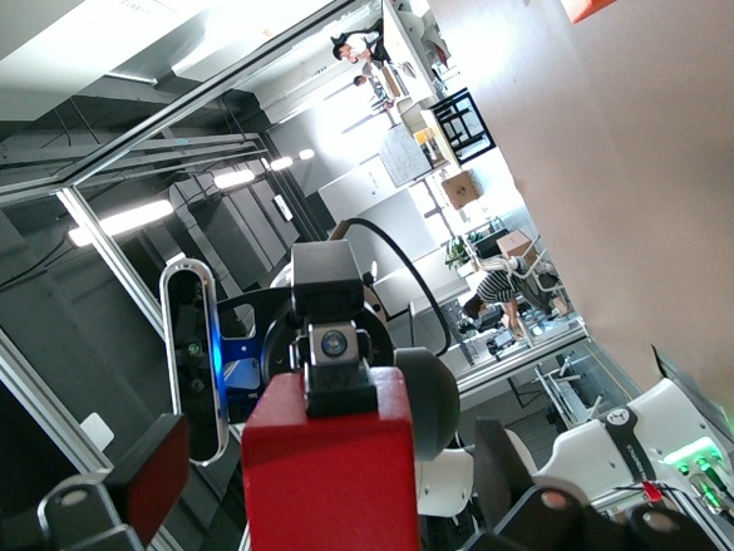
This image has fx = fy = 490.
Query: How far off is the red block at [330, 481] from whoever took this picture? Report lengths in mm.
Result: The camera is separated from the red block at [330, 481] by 124 millimetres.
